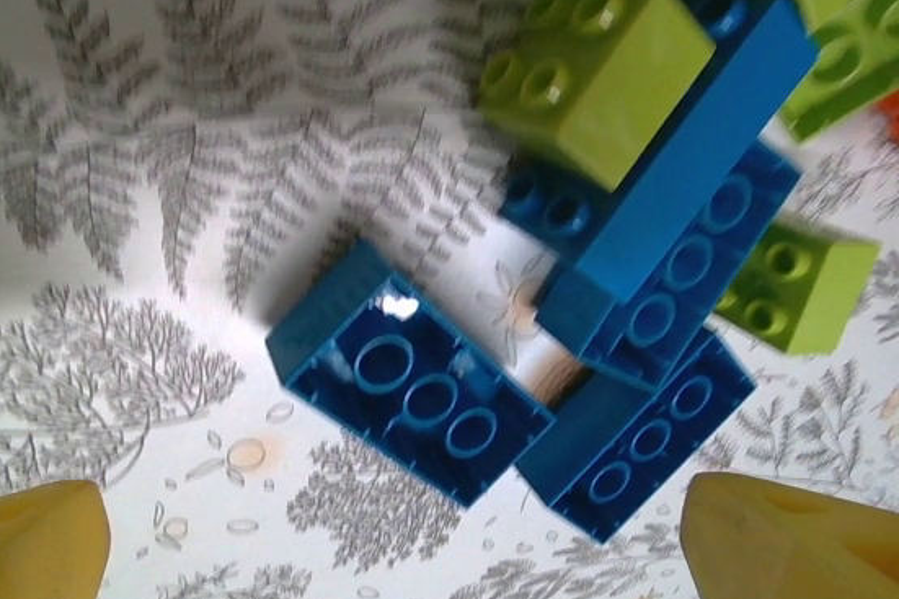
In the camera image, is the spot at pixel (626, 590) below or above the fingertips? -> below
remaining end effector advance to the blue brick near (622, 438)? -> 6.6 cm
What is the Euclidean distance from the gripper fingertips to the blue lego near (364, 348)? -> 4.0 cm
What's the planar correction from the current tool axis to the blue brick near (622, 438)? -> 6.3 cm to the right, 4.4 cm down
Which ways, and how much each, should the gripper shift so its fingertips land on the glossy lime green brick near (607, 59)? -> 3.7 cm to the right, 5.7 cm up, 4.7 cm forward
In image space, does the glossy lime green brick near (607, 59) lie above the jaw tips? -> yes
